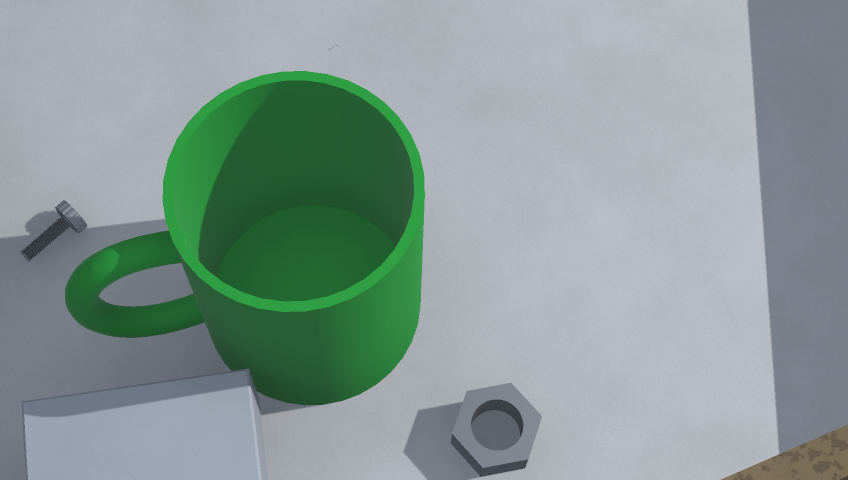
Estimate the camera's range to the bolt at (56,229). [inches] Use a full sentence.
Measured from the camera, the bolt at (56,229) is 19.8 inches away.
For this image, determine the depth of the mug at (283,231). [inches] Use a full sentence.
The distance from the camera to the mug at (283,231) comes out to 20.0 inches.
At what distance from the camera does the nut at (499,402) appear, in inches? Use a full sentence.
The estimated depth of the nut at (499,402) from the camera is 18.9 inches.
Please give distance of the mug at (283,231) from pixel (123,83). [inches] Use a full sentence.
The Euclidean distance from the mug at (283,231) to pixel (123,83) measures 3.3 inches.
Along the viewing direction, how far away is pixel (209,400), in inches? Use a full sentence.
Pixel (209,400) appears at a camera distance of 17.8 inches.
